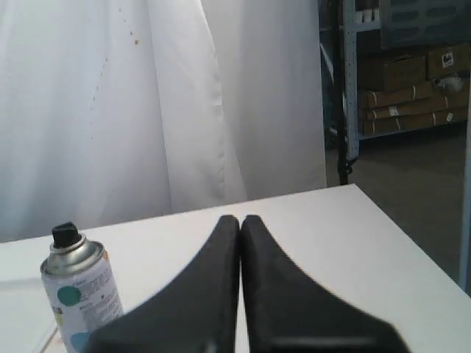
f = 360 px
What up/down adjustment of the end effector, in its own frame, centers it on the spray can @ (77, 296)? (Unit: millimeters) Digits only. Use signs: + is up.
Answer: -159
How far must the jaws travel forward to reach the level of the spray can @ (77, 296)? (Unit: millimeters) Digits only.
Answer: 172
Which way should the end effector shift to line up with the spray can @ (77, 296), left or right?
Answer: left
